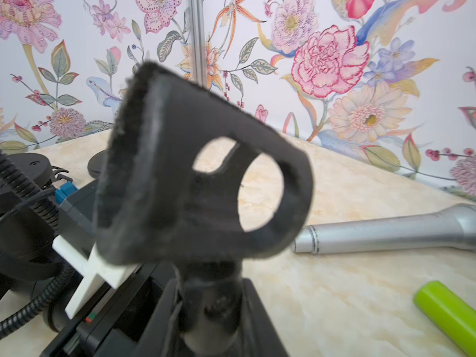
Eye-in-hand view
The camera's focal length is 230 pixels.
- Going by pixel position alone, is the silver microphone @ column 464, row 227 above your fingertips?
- Yes.
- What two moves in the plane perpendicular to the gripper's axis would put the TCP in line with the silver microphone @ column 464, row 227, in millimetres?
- Right 280 millimetres, down 80 millimetres.
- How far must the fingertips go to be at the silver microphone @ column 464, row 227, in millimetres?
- 321 millimetres.
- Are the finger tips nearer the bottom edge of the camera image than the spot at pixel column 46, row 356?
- No.
